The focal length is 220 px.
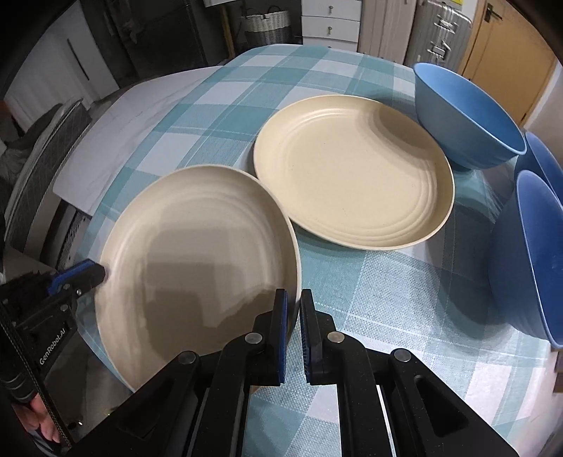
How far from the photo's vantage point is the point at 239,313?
0.482 feet

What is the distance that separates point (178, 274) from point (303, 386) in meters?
0.134

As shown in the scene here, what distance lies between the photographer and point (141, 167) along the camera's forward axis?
0.737ft

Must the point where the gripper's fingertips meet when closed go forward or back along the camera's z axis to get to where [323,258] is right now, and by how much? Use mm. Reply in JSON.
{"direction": "forward", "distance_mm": 42}

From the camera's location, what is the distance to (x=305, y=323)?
0.296ft

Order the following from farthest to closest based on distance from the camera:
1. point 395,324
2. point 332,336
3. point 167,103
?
point 167,103 > point 395,324 > point 332,336

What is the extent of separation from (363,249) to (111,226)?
0.900ft

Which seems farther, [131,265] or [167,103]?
[167,103]

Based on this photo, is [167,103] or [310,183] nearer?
[310,183]

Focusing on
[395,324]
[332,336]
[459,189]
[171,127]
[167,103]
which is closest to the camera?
[332,336]

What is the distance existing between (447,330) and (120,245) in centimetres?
31.4

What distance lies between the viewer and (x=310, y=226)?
162 mm

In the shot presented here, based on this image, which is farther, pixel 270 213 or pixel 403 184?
pixel 403 184

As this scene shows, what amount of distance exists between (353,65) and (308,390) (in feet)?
1.637

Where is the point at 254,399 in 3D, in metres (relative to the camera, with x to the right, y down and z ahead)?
(-0.028, 0.121, 0.133)

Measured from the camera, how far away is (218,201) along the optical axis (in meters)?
0.175

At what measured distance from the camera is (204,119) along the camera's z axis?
9.81 inches

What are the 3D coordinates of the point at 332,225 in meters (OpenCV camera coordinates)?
(0.034, -0.015, 0.180)

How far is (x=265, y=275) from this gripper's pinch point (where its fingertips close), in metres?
0.033

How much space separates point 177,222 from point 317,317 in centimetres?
14.9

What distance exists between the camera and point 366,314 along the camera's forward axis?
0.503 ft

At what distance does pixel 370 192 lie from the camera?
7.52 inches

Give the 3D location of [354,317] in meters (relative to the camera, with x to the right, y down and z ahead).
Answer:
(0.048, 0.057, 0.153)

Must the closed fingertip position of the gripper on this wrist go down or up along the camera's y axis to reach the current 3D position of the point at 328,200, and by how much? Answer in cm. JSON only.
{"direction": "up", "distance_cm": 7.5}

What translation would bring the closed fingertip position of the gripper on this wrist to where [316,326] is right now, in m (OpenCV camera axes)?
(0.010, -0.001, -0.042)

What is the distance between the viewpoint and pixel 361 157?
20.5 centimetres

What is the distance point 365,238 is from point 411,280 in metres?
0.054
